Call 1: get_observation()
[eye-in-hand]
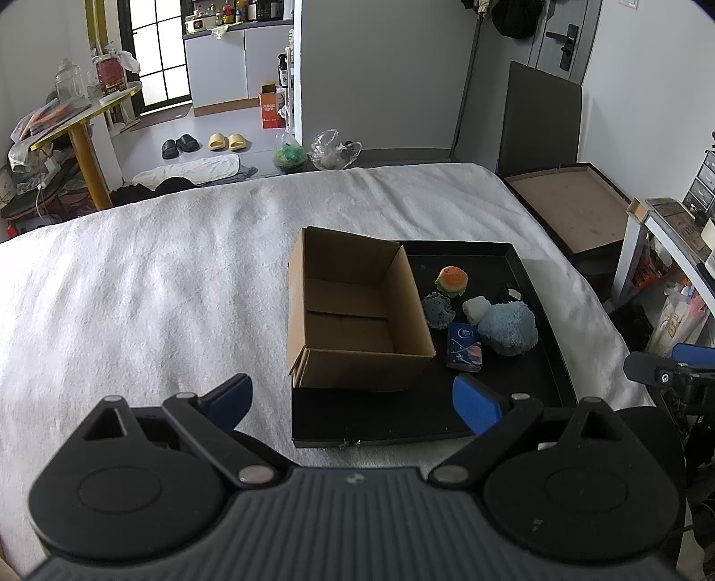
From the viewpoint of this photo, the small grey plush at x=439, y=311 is 46.0cm away.
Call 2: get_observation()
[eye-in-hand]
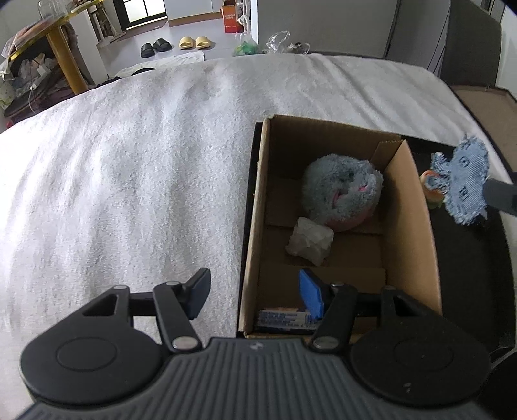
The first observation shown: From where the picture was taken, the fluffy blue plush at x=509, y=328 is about 39.1cm away.
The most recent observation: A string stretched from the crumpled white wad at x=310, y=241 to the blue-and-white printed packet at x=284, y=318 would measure 7.3cm.
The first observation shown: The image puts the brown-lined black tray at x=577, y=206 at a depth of 70.6cm.
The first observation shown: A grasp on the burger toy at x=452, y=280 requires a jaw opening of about 4.7cm.
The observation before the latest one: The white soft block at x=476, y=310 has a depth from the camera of 45.7cm.
